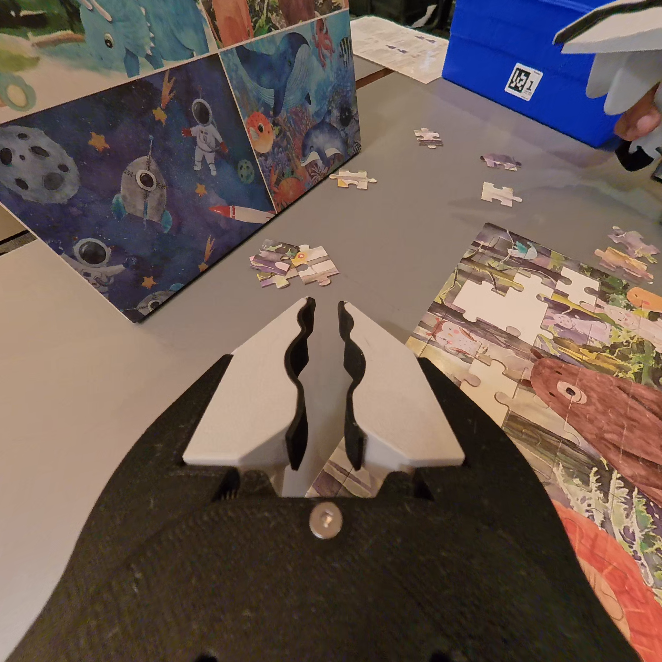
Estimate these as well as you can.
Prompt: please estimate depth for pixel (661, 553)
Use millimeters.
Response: 142 mm

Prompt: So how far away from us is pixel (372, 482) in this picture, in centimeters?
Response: 15.3 cm

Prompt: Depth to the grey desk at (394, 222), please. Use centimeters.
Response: 26.7 cm

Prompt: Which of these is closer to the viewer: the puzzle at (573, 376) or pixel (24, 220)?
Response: Pixel (24, 220)

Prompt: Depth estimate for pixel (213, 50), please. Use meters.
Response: 0.176 m

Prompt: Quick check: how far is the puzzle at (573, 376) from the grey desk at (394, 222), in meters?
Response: 0.188 m

